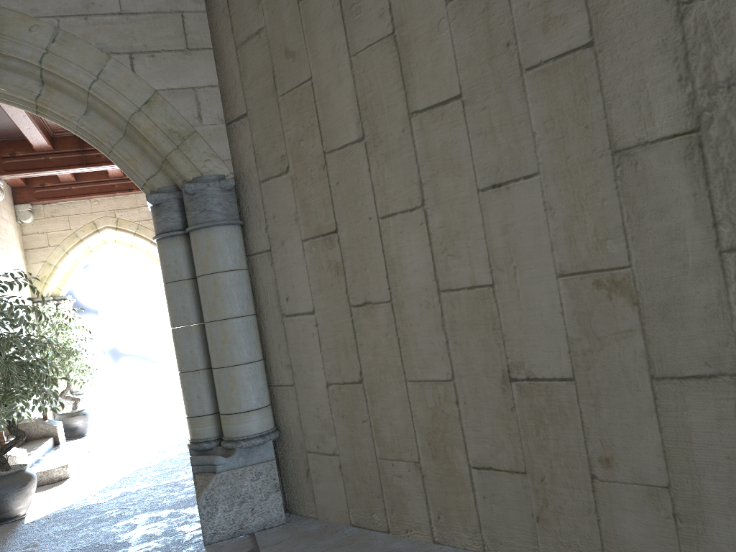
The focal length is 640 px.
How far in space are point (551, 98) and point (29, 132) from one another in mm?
5717

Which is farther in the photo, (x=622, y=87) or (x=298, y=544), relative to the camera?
(x=298, y=544)

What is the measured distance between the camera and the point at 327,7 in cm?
267

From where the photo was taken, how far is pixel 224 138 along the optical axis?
10.4 feet

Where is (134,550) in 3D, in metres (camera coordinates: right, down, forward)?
(-1.16, 1.21, 3.16)

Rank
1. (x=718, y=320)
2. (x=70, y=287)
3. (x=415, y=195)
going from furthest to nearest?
(x=70, y=287)
(x=415, y=195)
(x=718, y=320)

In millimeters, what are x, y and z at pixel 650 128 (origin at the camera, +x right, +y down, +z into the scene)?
(811, -509, 1826)

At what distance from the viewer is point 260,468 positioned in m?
3.14

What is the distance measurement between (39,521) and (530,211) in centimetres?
361

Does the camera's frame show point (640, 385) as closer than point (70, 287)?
Yes

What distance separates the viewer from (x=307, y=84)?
111 inches

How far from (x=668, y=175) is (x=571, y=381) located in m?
0.71

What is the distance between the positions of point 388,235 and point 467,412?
0.77 metres

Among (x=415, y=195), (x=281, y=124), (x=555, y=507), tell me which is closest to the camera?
(x=555, y=507)

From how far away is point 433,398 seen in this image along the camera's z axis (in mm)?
2532

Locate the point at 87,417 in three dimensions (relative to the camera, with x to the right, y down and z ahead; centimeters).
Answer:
(-325, 129, 738)

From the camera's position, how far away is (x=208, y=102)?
3.16 metres

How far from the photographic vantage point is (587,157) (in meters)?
1.97

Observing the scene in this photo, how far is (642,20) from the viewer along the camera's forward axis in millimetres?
1806

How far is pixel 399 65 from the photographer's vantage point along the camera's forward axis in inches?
96.1

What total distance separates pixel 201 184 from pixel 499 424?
71.8 inches

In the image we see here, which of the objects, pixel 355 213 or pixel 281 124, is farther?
pixel 281 124

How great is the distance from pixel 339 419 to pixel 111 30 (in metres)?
2.14
